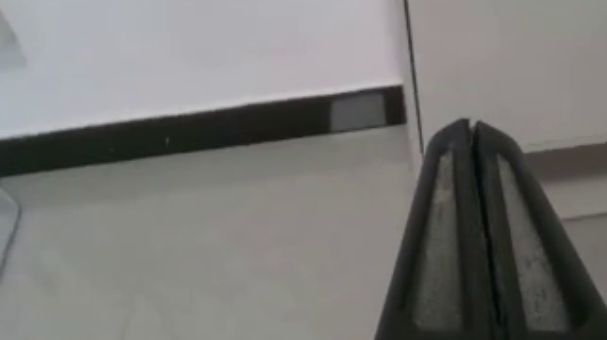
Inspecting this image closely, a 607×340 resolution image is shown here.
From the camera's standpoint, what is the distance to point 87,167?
0.96 meters

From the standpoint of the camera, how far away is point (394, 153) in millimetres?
851

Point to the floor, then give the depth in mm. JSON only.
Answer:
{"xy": [159, 331], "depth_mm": 717}

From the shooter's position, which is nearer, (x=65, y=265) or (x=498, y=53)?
(x=498, y=53)

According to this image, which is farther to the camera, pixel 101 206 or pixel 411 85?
pixel 101 206

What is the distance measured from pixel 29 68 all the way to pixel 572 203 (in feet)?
2.33

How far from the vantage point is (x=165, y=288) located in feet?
2.50

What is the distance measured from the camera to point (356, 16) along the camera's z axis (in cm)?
80.3

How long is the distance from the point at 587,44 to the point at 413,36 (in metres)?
0.17

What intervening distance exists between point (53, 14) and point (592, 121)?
2.144 ft

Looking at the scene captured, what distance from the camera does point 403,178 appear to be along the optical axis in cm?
80.9

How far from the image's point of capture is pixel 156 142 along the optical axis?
36.69 inches

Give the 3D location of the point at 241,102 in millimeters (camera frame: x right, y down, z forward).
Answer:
(-83, -93, 892)

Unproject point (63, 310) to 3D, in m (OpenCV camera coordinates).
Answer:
(-0.268, 0.161, 0.772)

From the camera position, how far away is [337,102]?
88.0 centimetres

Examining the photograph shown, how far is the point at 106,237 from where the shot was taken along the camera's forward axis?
0.85m

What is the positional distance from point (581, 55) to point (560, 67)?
2.2 cm
